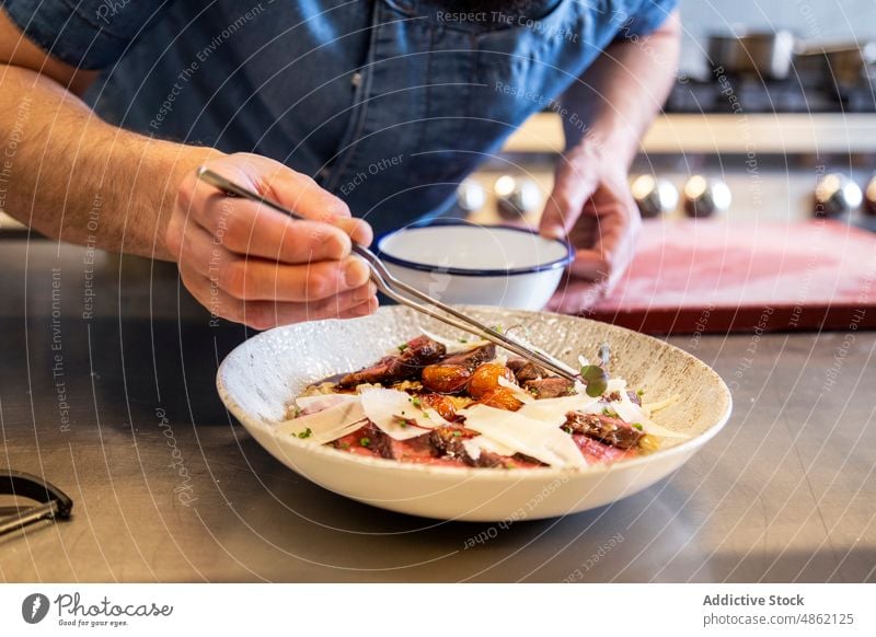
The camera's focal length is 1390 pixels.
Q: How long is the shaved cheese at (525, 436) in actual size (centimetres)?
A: Maybe 6.1cm.
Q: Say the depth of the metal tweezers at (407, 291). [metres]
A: Depth: 0.760m.
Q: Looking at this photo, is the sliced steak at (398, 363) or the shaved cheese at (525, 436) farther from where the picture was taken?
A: That's the sliced steak.
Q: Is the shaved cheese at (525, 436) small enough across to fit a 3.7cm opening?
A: yes
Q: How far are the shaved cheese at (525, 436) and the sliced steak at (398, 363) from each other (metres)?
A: It comes to 0.118m.
